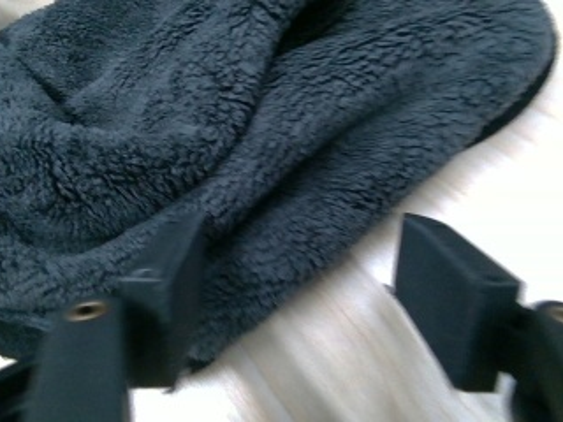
<question>How far does the camera sit from pixel (238, 364)? In inches, please. Number only.</question>
<answer>4</answer>
<question>Report the depth value at pixel (168, 398). In inches, please. Number only.</question>
<answer>4</answer>
<question>Which one is farther, camera-wise: pixel (247, 359) or pixel (555, 130)?</question>
<answer>pixel (555, 130)</answer>
<question>Is pixel (548, 129) at less than 3 inches from the camera? (Y/N)</question>
<answer>N</answer>
